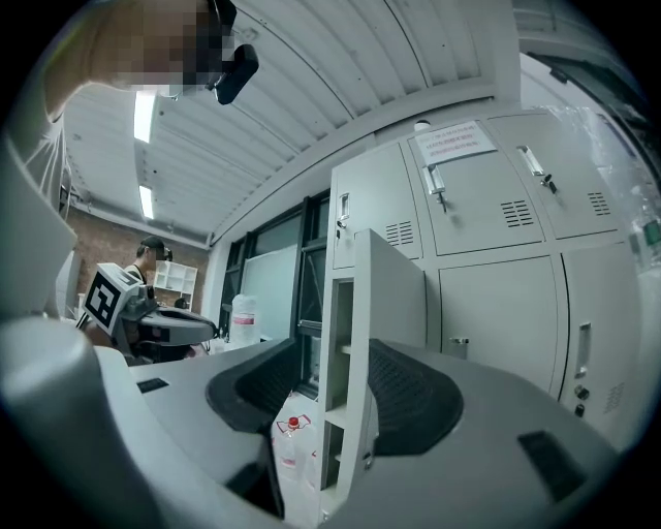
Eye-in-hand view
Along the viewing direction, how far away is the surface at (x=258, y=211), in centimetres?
Roughly 227.4 cm
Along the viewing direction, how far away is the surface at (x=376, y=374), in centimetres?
Roughly 8.5 cm
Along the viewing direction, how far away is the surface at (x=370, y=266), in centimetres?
Roughly 14.3 cm
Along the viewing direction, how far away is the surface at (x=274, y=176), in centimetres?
Roughly 188.2 cm
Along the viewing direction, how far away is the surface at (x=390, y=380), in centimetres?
Roughly 7.0 cm
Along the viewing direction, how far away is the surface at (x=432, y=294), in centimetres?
Roughly 30.4 cm
